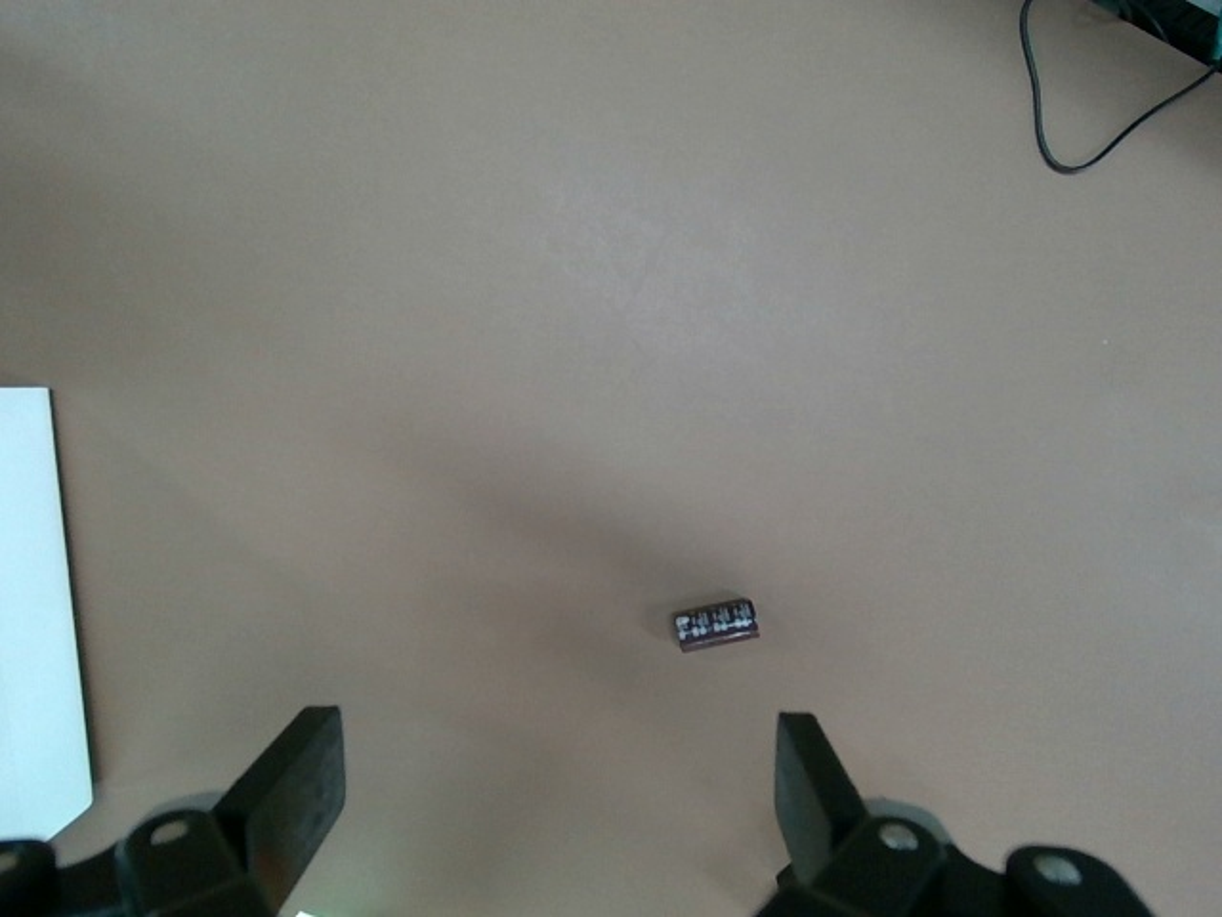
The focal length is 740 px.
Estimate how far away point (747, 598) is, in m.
0.585
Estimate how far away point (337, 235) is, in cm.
55.9
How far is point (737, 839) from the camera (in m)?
0.612
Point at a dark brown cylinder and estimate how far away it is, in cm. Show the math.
Pixel: (716, 623)
Edges: (674, 633), (754, 616)
Apparent span = √((754 − 674)² + (633 − 616)²) = 82 px
Actual span ≈ 6.3 cm
Distance from the camera = focal length × actual span / apparent span = 740 × 6.3 / 82 = 56.9 cm
